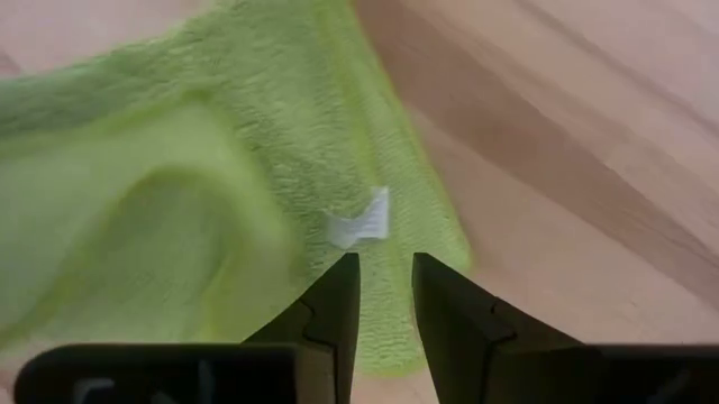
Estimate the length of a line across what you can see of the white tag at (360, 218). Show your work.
Real size ≈ 2.7 cm
Edges: (327, 228), (389, 211)
Apparent size = √((389 - 327)² + (228 - 211)²) = 64 px
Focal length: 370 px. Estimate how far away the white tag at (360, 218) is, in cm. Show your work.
Distance = focal length × real size / apparent size = 370 × 2.7 / 64 = 15.6 cm
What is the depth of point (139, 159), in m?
0.168
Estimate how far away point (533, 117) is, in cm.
13.0
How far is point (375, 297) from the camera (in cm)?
15.5
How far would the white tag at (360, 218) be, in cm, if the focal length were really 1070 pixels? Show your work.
Distance = focal length × real size / apparent size = 1070 × 2.7 / 64 = 45.1 cm
